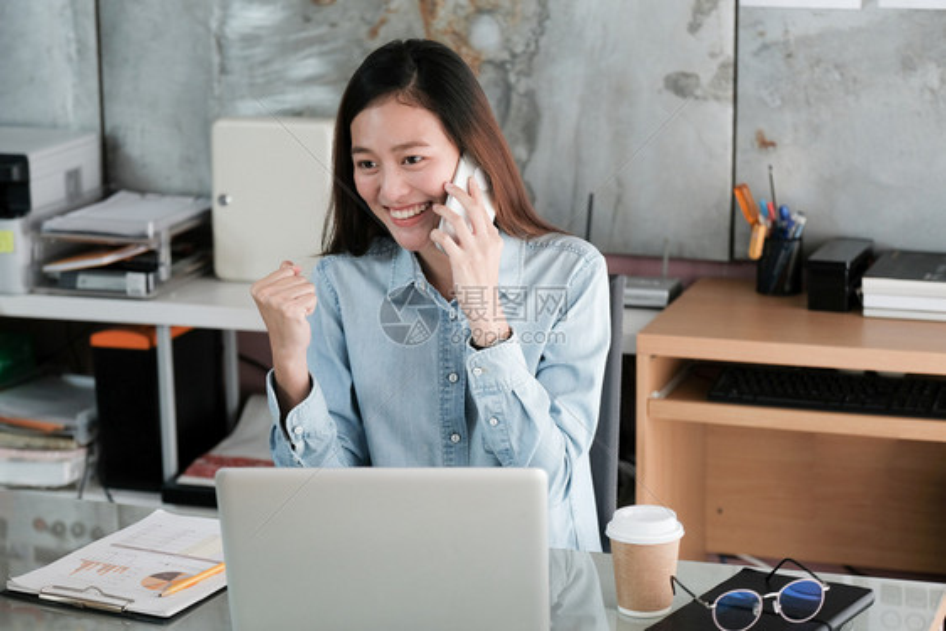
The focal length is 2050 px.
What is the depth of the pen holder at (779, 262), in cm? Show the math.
Edges: (779, 237), (779, 296)
Physical span across the view: about 10.6 cm
Span in the image = 296 - 237 = 59 px
Depth = focal length * physical span / span in the image = 2050 * 10.6 / 59 = 368.3 cm
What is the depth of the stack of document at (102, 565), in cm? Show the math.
Edges: (40, 600), (214, 519)
Physical span across the view: about 22.8 cm
Span in the image = sqrt((214 - 40)^2 + (600 - 519)^2) = 192 px
Depth = focal length * physical span / span in the image = 2050 * 22.8 / 192 = 243.4 cm
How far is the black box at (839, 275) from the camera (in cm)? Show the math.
Edges: (839, 237), (839, 312)
Physical span across the view: about 12.9 cm
Span in the image = 312 - 237 = 75 px
Depth = focal length * physical span / span in the image = 2050 * 12.9 / 75 = 352.6 cm
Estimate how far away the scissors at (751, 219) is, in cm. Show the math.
Edges: (741, 183), (759, 259)
Physical span across the view: about 14.2 cm
Span in the image = sqrt((759 - 741)^2 + (259 - 183)^2) = 78 px
Depth = focal length * physical span / span in the image = 2050 * 14.2 / 78 = 373.2 cm
